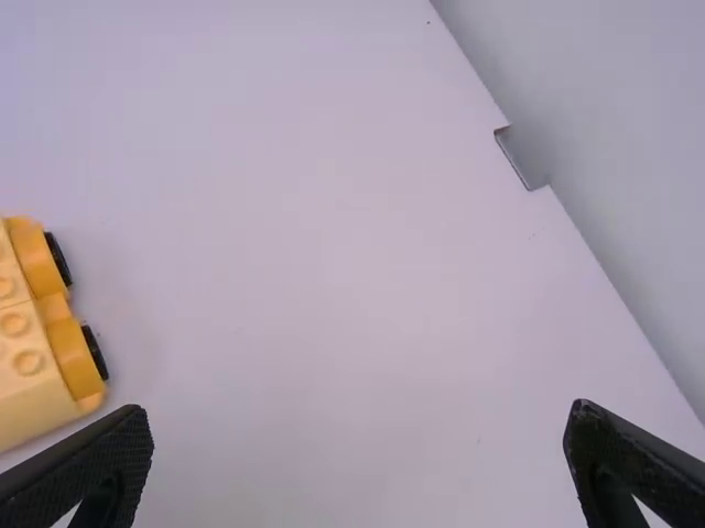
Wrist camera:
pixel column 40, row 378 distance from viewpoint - 161 mm
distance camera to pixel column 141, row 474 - 91 mm
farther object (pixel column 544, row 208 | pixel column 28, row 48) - Pixel column 544, row 208
